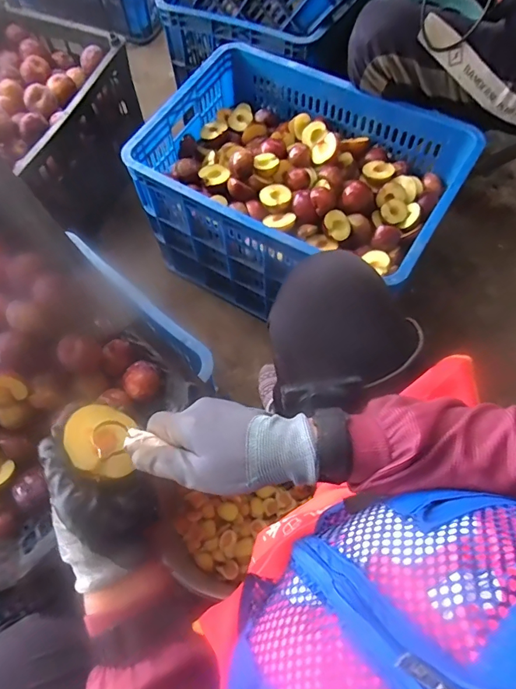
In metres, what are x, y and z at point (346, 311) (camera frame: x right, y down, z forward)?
(0.095, -0.035, 0.494)

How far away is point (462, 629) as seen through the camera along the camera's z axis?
201mm

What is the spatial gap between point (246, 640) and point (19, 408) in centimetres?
45.3

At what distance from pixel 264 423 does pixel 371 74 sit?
0.713 meters

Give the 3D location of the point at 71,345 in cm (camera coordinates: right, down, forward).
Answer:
(-25.3, 0.2, 59.4)

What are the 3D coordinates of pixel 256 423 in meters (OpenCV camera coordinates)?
(-0.001, 0.063, 0.350)

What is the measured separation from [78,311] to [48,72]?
67.6cm

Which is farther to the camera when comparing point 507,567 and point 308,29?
point 308,29

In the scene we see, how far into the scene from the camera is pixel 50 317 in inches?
23.86

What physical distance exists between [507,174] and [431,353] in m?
0.530

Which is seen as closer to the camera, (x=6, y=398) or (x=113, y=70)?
(x=6, y=398)

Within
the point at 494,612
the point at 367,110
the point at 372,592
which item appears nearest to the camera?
the point at 494,612

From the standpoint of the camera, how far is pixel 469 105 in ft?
2.695

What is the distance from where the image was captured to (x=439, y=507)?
11.25 inches

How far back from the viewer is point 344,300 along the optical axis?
0.496 meters

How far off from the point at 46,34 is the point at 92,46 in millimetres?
130

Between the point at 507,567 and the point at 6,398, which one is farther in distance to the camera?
the point at 6,398

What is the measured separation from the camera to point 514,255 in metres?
1.158

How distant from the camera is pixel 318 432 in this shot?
0.332m

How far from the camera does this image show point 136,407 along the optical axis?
0.618 meters

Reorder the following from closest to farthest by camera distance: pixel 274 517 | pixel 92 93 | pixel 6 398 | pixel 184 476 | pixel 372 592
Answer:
pixel 372 592, pixel 184 476, pixel 6 398, pixel 274 517, pixel 92 93

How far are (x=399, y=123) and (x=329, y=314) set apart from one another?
557 mm

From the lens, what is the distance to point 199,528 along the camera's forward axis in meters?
0.682
